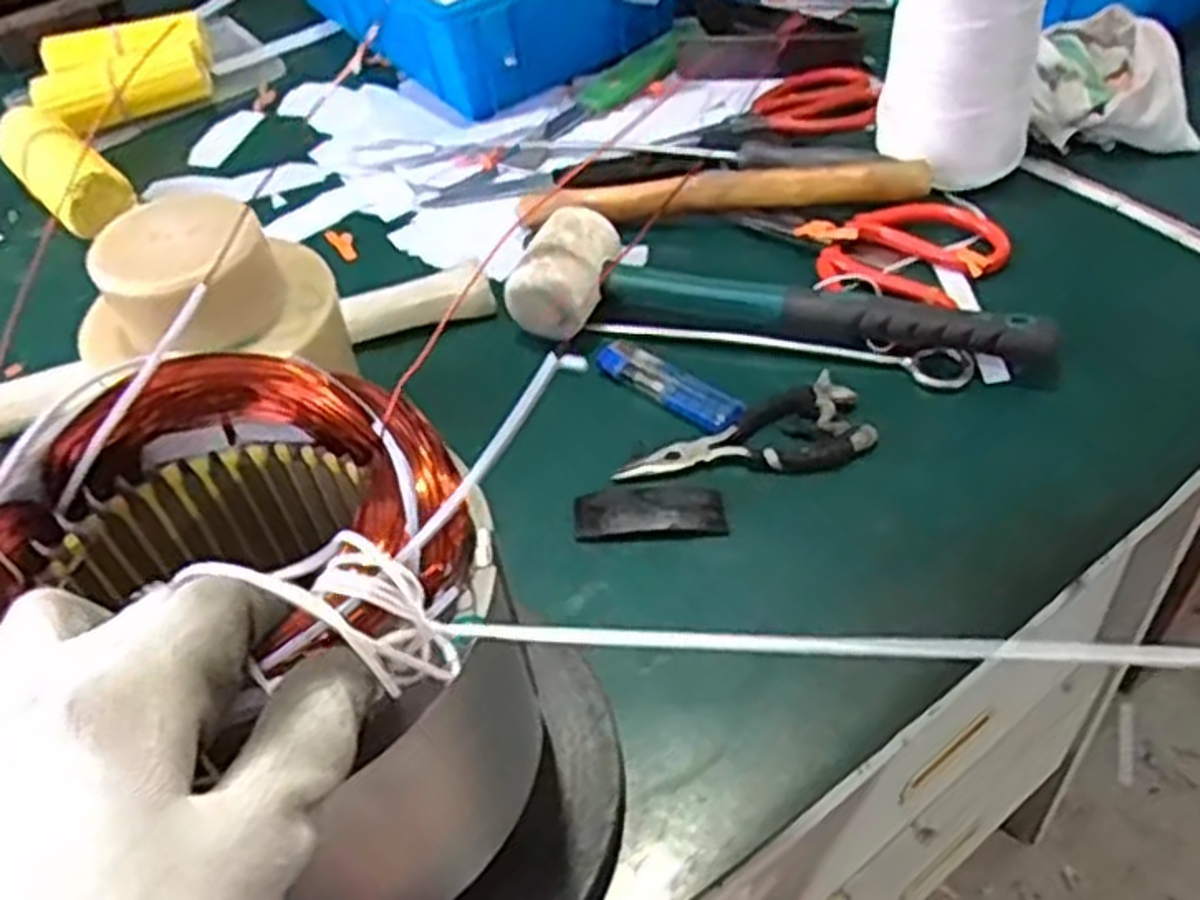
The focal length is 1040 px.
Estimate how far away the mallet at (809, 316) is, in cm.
56.0
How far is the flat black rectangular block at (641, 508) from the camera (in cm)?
49.7
